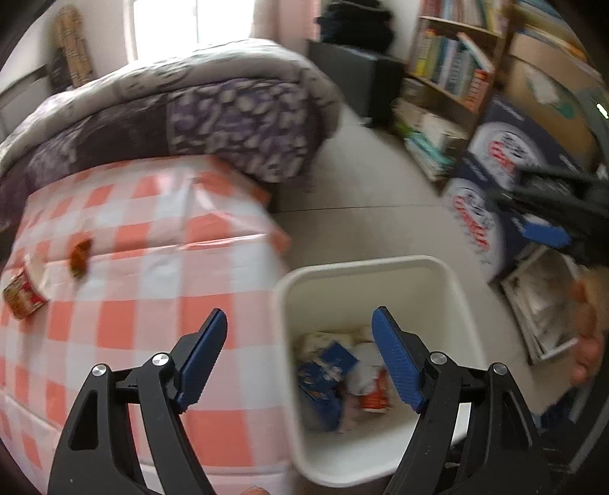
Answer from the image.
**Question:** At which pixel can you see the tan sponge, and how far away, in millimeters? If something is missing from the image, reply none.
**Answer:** none

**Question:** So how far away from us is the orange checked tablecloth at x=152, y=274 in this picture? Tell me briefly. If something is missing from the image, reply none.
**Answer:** From the viewpoint of this photo, the orange checked tablecloth at x=152, y=274 is 226 millimetres away.

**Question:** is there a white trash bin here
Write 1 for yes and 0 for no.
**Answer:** 1

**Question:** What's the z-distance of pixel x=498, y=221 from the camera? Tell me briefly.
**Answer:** Pixel x=498, y=221 is at a depth of 498 millimetres.

